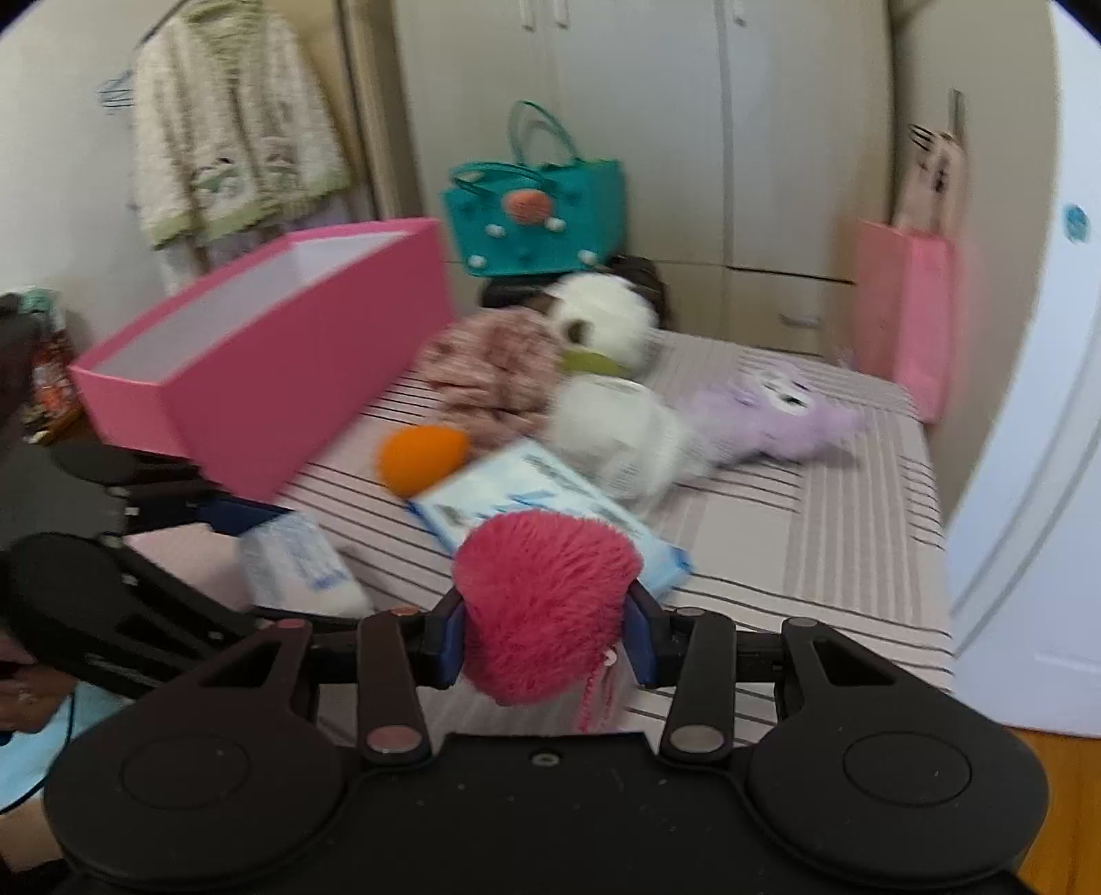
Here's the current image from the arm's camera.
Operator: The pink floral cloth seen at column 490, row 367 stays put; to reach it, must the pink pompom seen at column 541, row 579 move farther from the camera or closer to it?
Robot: farther
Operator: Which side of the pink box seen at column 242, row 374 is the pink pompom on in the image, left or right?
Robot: right
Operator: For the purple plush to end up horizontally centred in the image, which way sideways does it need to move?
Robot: left
